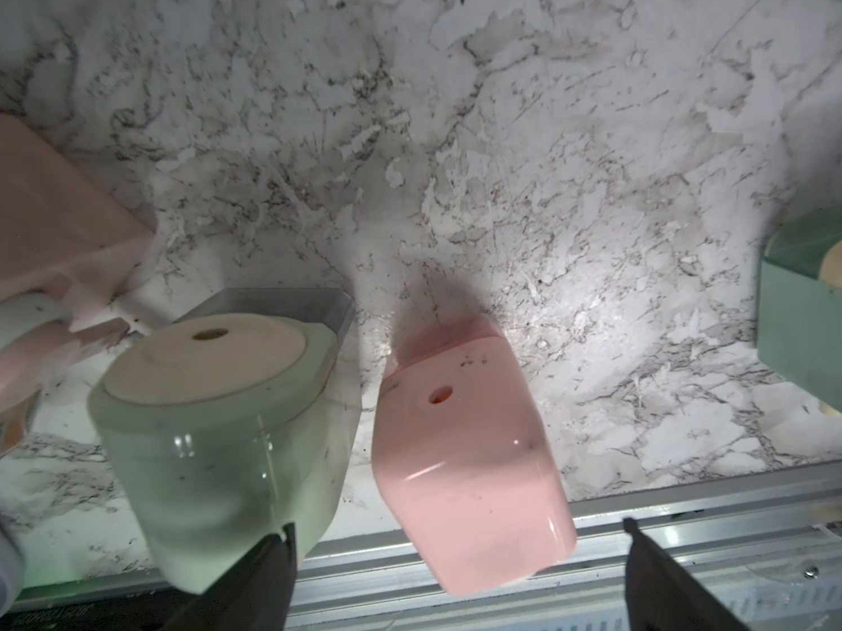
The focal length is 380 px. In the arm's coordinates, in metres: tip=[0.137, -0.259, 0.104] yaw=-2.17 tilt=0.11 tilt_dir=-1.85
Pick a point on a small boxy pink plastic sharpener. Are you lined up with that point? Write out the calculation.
Small boxy pink plastic sharpener: at (465, 439)
Spot straight below the gripper: (443, 501)
Gap right in the picture ≈ 0.006 m
Gap up in the picture ≈ 0.020 m
Picture right, in the arm's axes = (cos(yaw), sin(yaw)) = (cos(-2.17), sin(-2.17)) = (-0.564, -0.826)
Picture up, in the arm's axes = (-sin(yaw), cos(yaw)) = (0.826, -0.564)
Move = gap right × picture right + gap up × picture up = 0.006 × (-0.564, -0.826) + 0.020 × (0.826, -0.564) = (0.013, -0.016) m
New position = tip + move = (0.137, -0.259) + (0.013, -0.016) = (0.150, -0.275) m
Distance to move = √(0.013² + (-0.016)²) = 0.021 m
Lined up (within 0.02 m)? 0.021 ≥ 0.02, so no
